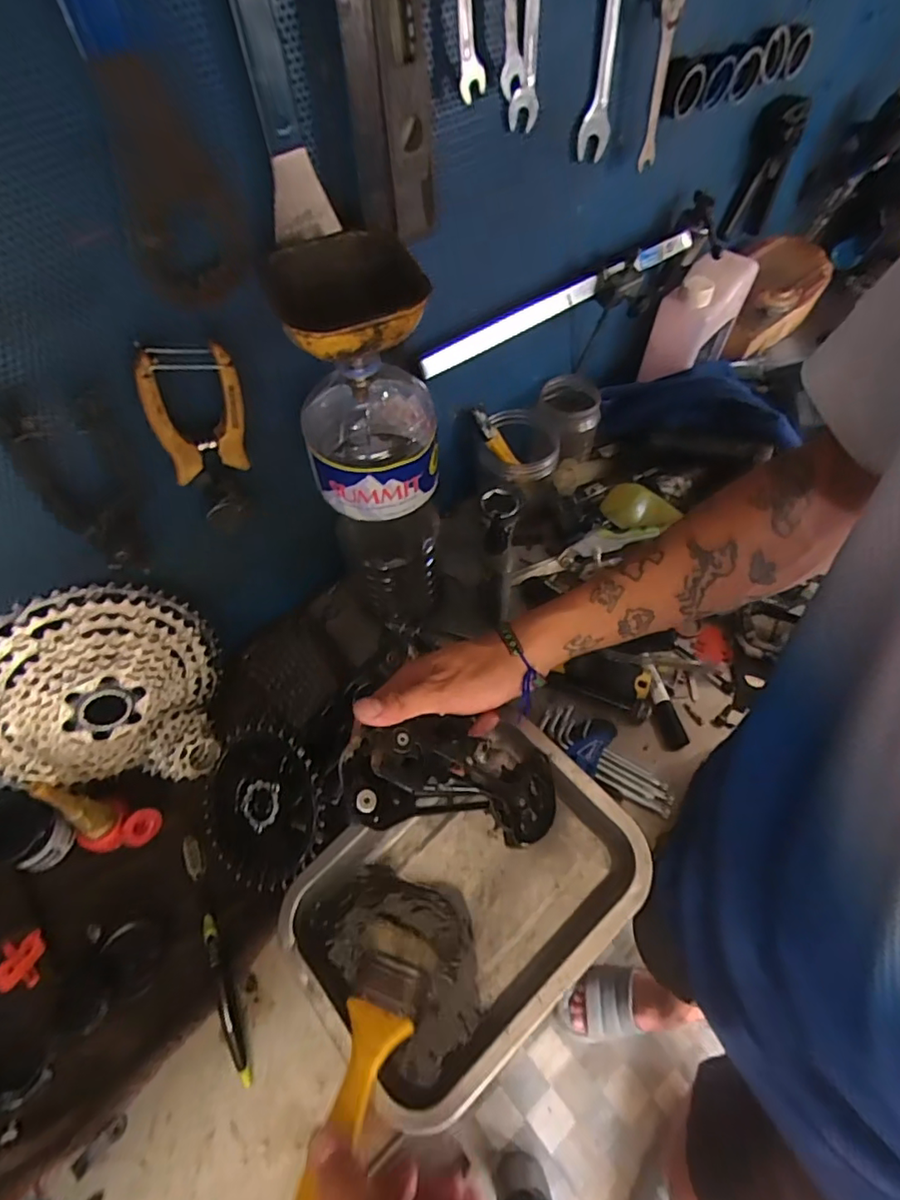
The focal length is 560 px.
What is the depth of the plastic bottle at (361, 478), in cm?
50.1
